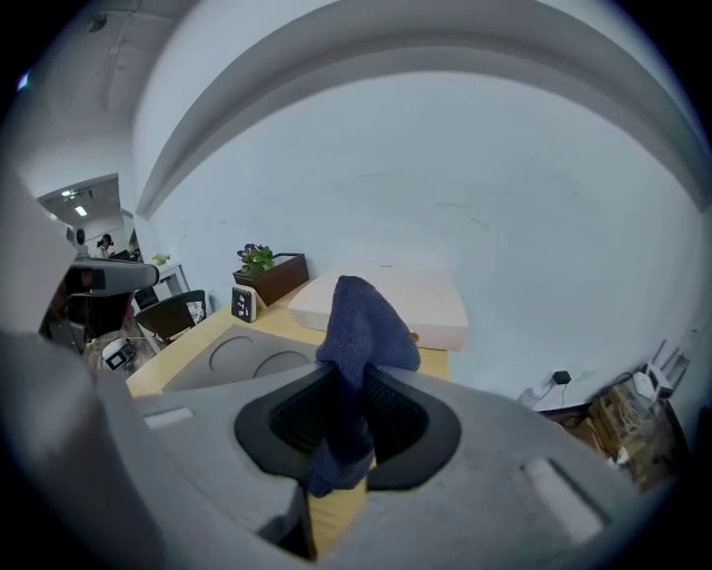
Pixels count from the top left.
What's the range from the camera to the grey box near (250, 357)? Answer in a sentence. Relative to the camera, the grey box near (250, 357) sits at a depth of 8.7 in.
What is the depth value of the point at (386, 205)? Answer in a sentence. The point at (386, 205) is at a depth of 16.1 in.
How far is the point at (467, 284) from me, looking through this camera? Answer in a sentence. From the lens, the point at (467, 284) is about 15.9 in away.
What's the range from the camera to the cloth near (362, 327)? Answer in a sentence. From the look of it, the cloth near (362, 327) is 4.0 in from the camera.
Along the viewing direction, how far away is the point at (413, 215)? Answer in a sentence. The point at (413, 215) lies at roughly 15.5 in from the camera.
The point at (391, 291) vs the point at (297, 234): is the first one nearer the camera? yes
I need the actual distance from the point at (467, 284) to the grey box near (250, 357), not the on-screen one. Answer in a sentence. In the real scene, the point at (467, 284) and the grey box near (250, 357) are separated by 20.3 in, point to point.
